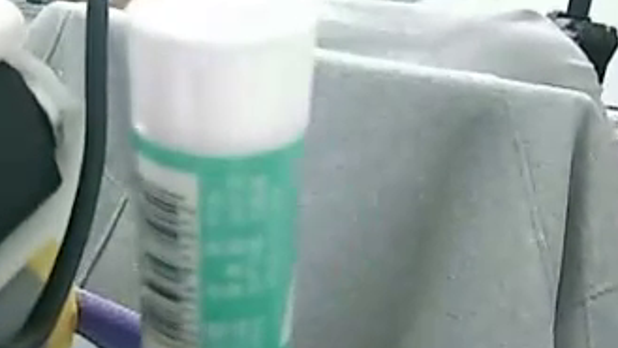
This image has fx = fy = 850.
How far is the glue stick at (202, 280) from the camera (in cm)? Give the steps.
Actual span ≈ 2.0 cm
Opposite edges: (141, 280), (292, 280)
Span in pixels = 292 - 141 = 151 px
Distance = focal length × actual span / span in pixels = 850 × 2.0 / 151 = 11.3 cm
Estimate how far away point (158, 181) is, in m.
0.11
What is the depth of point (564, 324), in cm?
59.9
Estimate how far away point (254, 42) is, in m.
0.10
